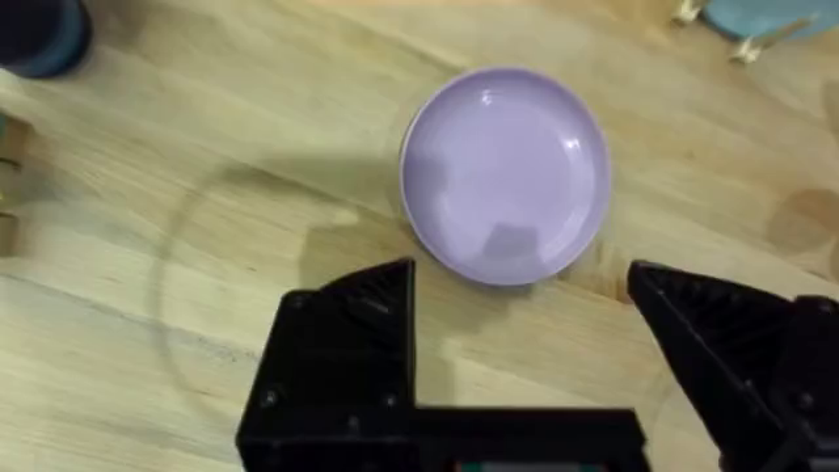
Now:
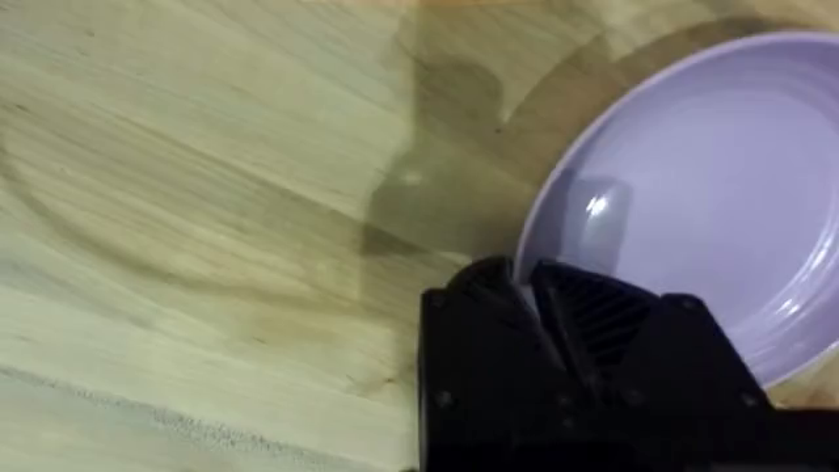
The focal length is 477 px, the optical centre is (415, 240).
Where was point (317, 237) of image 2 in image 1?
[284, 197]
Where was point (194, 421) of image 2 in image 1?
[209, 340]
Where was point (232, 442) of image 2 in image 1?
[234, 358]
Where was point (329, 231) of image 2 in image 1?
[290, 192]
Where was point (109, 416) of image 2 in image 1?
[153, 340]
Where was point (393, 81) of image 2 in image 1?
[316, 111]
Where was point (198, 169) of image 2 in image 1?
[221, 163]
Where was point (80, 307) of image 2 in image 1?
[148, 254]
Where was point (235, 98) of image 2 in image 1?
[241, 126]
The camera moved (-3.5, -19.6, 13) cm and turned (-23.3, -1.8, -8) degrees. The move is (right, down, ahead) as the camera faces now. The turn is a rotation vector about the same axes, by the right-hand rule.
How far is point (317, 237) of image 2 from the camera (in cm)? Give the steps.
In image 1: (284, 197)
Lens distortion: small
Without the rotation = (284, 197) rotated by (23.3, 1.8, 8) degrees = (306, -37)
Shift in y = -37 - 237 = -274 px
Pixels from centre = -37 - 240 = -277 px
Depth = (focal length × move down - pixels from centre × move ahead) / shift = (477 × (-19.6) - (-277) × 13) / (-274) = (-9349.2 - (-3601)) / (-274) = -5748.2 / (-274) = 21.0 cm
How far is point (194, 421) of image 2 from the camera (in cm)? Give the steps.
In image 1: (209, 340)
Lens distortion: small
Without the rotation = (209, 340) rotated by (23.3, 1.8, 8) degrees = (226, 115)
Shift in y = 115 - 421 = -306 px
Pixels from centre = 115 - 240 = -125 px
Depth = (focal length × move down - pixels from centre × move ahead) / shift = (477 × (-19.6) - (-125) × 13) / (-306) = (-9349.2 - (-1625)) / (-306) = -7724.2 / (-306) = 25.2 cm
